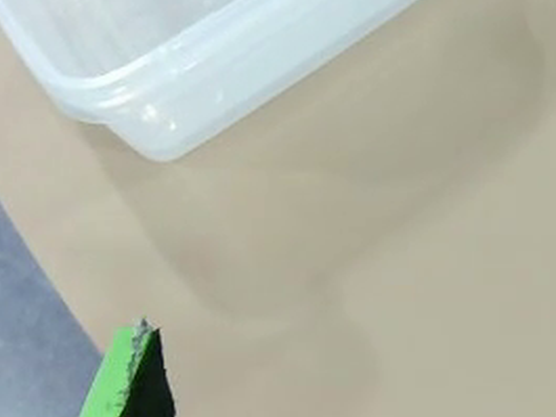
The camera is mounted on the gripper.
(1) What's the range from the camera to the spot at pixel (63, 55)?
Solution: 42.3 centimetres.
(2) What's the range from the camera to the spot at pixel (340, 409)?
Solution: 37.2 centimetres.
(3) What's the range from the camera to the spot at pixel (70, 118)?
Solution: 45.8 centimetres.
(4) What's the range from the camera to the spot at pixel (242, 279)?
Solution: 40.4 centimetres.
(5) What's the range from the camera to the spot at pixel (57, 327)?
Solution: 139.0 centimetres.
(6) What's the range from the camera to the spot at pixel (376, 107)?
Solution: 42.8 centimetres.
